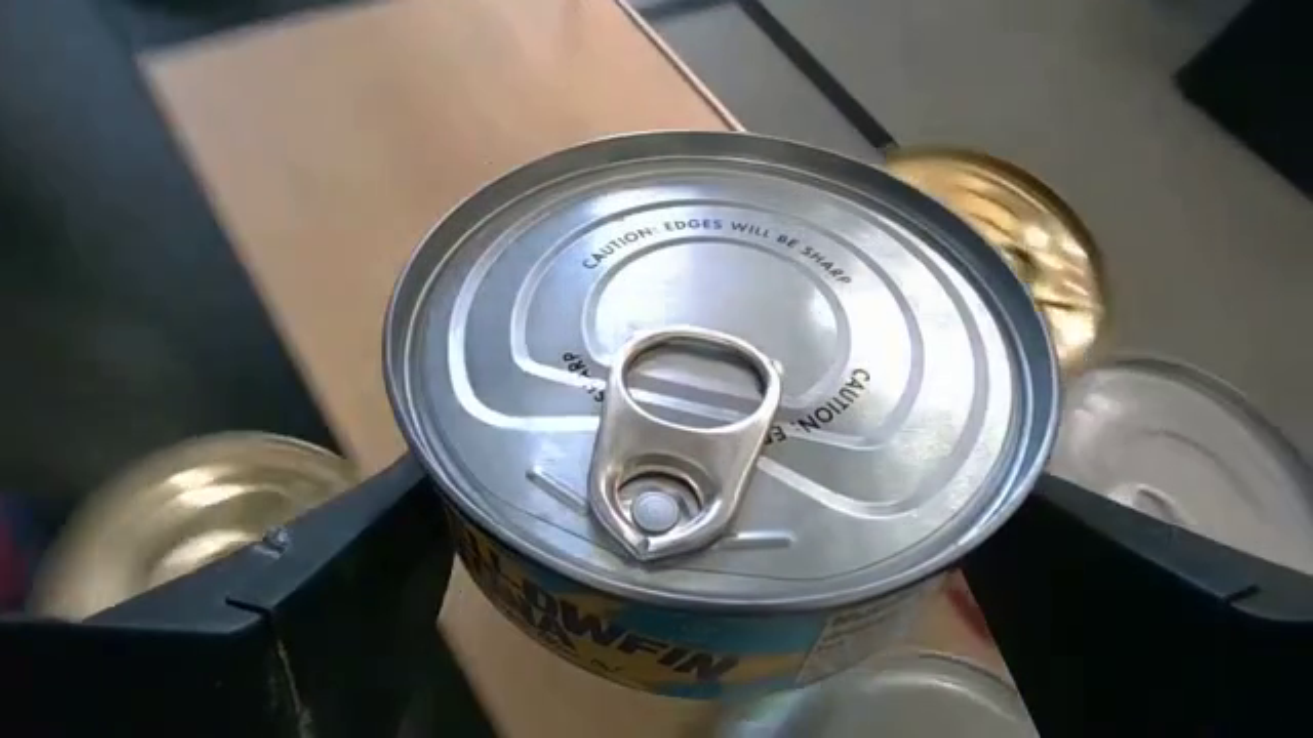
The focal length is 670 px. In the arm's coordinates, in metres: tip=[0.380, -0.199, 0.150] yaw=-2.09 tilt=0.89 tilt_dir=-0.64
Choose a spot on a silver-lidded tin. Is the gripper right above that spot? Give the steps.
Silver-lidded tin: at (723, 421)
Going straight down, the gripper lands at: (719, 483)
Error right in the image ≈ -0.006 m
Error up in the image ≈ -0.003 m
Image right, in the arm's axes = (cos(yaw), sin(yaw)) = (cos(-2.09), sin(-2.09)) = (-0.496, -0.868)
Image up, in the arm's axes = (-sin(yaw), cos(yaw)) = (0.868, -0.496)
Move = error right · image right + error up · image up = -0.006 · (-0.496, -0.868) + (-0.003) · (0.868, -0.496) = (0.000, 0.007) m
Target = tip + move = (0.380, -0.199) + (0.000, 0.007) = (0.380, -0.192) m
Distance to move = √(0.000² + 0.007²) = 0.007 m
Lined up (within 0.02 m)? 0.007 < 0.02, so yes
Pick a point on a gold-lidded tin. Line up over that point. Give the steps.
Gold-lidded tin: at (1016, 226)
Going straight down, the gripper lands at: (719, 483)
Error right in the image ≈ 0.115 m
Error up in the image ≈ 0.109 m
Image right, in the arm's axes = (cos(yaw), sin(yaw)) = (cos(-2.09), sin(-2.09)) = (-0.496, -0.868)
Image up, in the arm's axes = (-sin(yaw), cos(yaw)) = (0.868, -0.496)
Move = error right · image right + error up · image up = 0.115 · (-0.496, -0.868) + 0.109 · (0.868, -0.496) = (0.038, -0.154) m
Target = tip + move = (0.380, -0.199) + (0.038, -0.154) = (0.418, -0.353) m
Distance to move = √(0.038² + (-0.154)²) = 0.159 m
Lined up already (within 0.02 m)? 0.159 ≥ 0.02, so no
